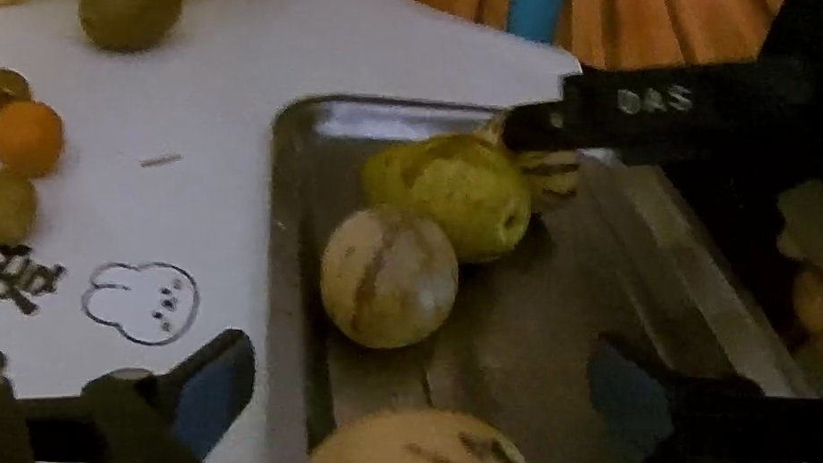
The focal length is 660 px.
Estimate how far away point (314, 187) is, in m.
0.294
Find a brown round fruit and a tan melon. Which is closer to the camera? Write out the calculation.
Brown round fruit: at (130, 4), depth ≈ 33.7 cm
Tan melon: at (387, 264), depth ≈ 21.1 cm
Comparison: 21.1 < 33.7
Closer to the camera: tan melon
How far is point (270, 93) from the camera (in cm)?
36.1
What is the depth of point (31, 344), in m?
0.180
